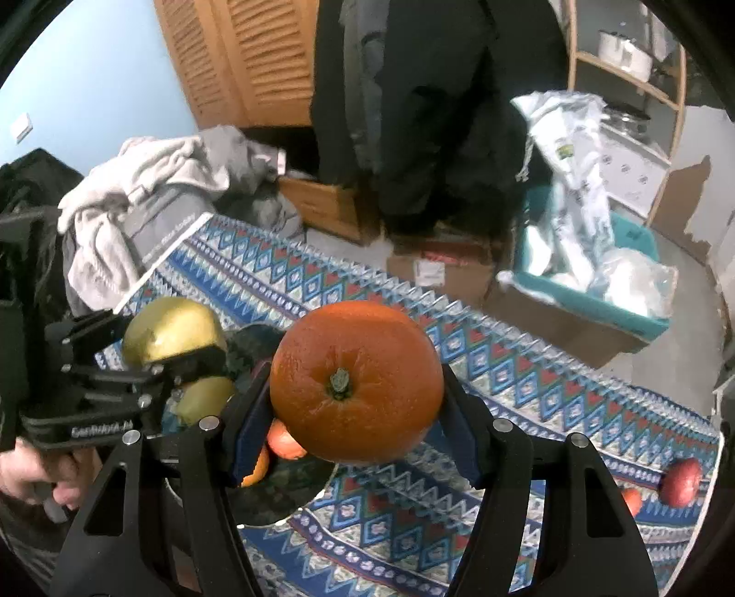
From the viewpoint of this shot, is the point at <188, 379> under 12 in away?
yes
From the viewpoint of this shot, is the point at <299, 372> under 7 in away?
yes
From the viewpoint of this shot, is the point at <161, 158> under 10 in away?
no
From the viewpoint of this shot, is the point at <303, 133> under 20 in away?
no
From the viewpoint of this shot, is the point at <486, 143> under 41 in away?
yes
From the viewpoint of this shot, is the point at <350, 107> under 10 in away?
no
